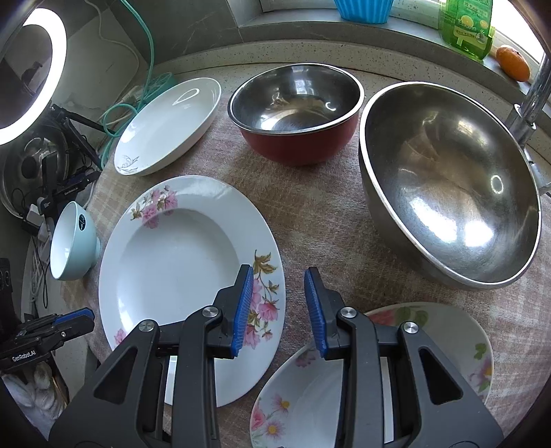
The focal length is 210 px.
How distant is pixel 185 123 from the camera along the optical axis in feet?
0.849

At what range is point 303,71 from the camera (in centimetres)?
17.2

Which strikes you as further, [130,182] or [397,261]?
[130,182]

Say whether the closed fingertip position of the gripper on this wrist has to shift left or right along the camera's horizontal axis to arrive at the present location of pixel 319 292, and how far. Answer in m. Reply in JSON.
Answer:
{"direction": "right", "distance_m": 0.019}

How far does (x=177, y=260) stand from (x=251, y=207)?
8.6cm

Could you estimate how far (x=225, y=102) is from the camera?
0.845 feet

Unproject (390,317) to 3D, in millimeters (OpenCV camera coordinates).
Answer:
(67, 59, 103)

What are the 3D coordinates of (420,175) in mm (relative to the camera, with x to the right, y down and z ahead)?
(99, -29, 120)

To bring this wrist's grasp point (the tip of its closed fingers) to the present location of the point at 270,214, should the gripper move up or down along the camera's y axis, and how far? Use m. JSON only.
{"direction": "up", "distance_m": 0.040}

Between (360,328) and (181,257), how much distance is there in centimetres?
15.7

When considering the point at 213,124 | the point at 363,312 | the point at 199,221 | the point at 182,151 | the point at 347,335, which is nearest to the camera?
the point at 347,335

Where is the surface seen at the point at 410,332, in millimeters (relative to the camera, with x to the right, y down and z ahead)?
(52, 45, 62)

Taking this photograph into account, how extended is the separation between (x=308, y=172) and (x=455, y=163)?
4.93 inches

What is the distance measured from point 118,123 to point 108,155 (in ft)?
0.306

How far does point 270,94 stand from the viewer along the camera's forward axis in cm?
18.6

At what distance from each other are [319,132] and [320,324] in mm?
110

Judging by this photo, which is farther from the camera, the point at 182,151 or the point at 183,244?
the point at 182,151

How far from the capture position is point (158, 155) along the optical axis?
0.806 feet

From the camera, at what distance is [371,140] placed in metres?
0.108

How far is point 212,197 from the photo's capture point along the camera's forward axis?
0.545 feet

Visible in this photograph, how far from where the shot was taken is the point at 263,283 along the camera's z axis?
132 mm

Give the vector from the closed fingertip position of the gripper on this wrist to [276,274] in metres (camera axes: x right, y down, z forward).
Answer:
(-0.001, -0.002, 0.001)

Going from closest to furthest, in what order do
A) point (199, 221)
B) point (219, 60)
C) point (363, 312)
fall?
point (363, 312) < point (199, 221) < point (219, 60)

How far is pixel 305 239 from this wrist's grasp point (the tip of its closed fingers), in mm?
43

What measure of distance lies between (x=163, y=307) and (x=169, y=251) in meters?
0.053

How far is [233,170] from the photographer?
20.2 cm

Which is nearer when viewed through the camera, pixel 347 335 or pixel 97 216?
pixel 347 335
